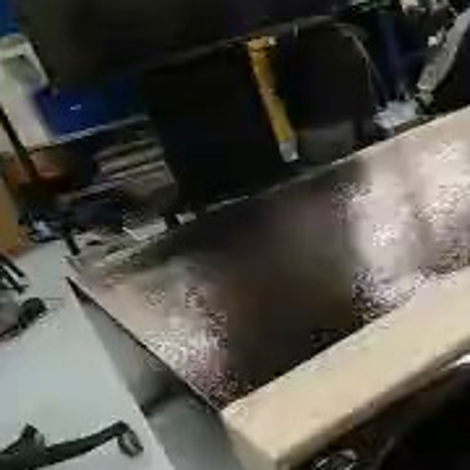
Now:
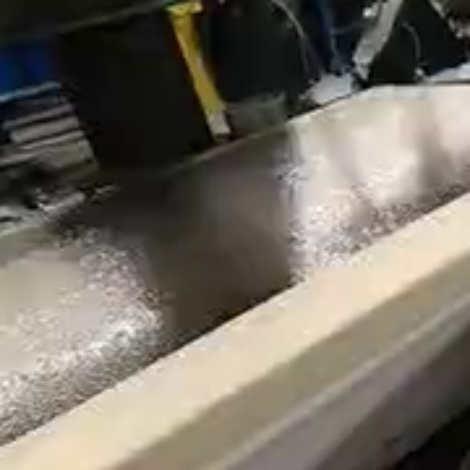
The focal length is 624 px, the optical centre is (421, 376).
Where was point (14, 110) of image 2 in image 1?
[103, 142]
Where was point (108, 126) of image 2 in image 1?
[189, 155]
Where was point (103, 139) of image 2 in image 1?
[183, 167]
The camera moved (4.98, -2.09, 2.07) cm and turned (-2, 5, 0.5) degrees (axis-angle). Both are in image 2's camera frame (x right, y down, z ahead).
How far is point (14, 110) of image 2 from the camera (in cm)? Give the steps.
Same point in image 1: (103, 142)
Lens distortion: too large to triangulate
Depth ~ 407.7 cm
